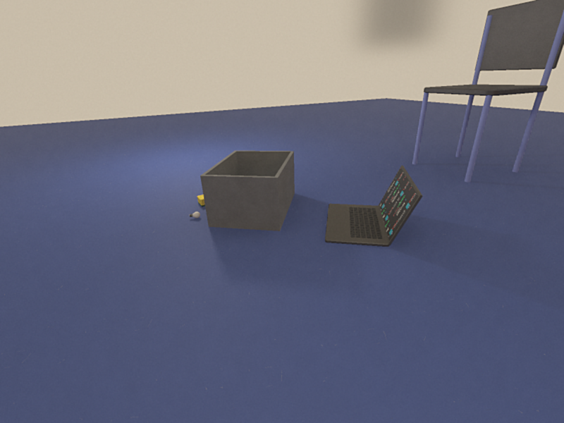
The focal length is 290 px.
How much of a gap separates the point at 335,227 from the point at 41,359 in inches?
36.35

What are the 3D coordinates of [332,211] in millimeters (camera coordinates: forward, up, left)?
(1248, 2, -219)

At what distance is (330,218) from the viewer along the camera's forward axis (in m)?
1.182

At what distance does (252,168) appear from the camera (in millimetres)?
1452

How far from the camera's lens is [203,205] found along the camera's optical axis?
1.367 meters

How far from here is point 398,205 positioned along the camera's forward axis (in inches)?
41.03

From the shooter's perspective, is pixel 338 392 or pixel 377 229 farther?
pixel 377 229

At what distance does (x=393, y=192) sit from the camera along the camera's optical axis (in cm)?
116.0

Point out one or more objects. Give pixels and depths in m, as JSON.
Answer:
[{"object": "laptop", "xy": [374, 217], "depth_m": 1.179}]

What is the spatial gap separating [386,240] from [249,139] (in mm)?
2048

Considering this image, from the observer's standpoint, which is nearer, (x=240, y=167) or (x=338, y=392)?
(x=338, y=392)

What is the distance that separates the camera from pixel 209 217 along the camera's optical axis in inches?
45.73

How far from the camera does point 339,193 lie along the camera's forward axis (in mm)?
1460

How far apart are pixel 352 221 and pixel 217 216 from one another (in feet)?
1.779

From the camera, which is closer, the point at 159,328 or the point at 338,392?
the point at 338,392

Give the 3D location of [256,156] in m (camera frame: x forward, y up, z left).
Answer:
(1.420, 0.274, 0.124)

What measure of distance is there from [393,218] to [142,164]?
71.14 inches

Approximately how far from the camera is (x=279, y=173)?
107.6 centimetres
